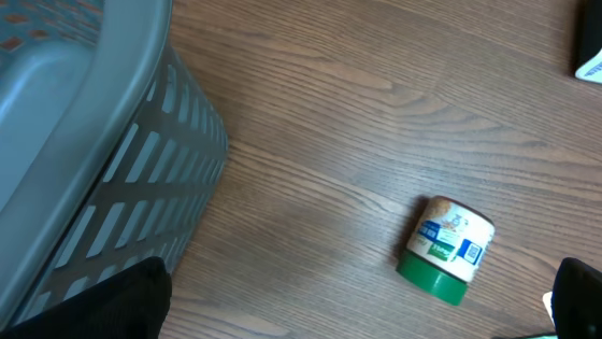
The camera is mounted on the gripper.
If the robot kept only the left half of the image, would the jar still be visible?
no
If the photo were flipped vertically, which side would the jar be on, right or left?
right
